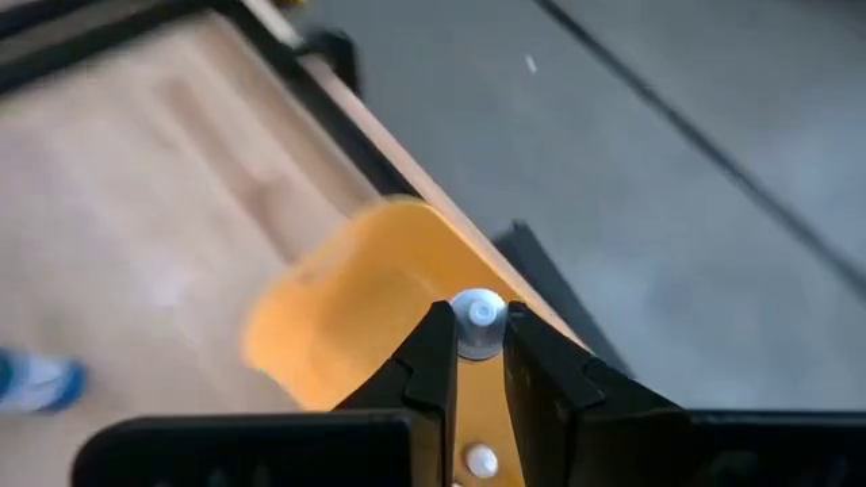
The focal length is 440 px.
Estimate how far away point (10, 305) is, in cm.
30.6
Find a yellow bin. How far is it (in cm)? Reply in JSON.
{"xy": [334, 317], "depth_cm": 31.3}
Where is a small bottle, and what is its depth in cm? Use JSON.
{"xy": [41, 379], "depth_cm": 25.5}
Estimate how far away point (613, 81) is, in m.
1.571
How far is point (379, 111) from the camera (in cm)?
141.2
